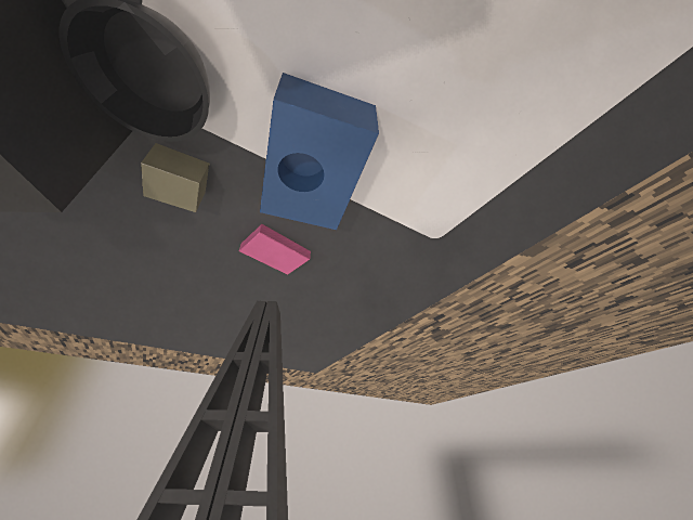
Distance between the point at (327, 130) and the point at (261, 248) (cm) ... 17.6
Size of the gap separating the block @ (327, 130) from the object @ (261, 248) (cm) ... 5.8
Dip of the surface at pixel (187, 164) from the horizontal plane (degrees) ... 90
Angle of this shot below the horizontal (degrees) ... 37
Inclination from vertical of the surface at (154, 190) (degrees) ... 90
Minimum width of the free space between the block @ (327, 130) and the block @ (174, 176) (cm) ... 5.0
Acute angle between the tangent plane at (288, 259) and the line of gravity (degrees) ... 90
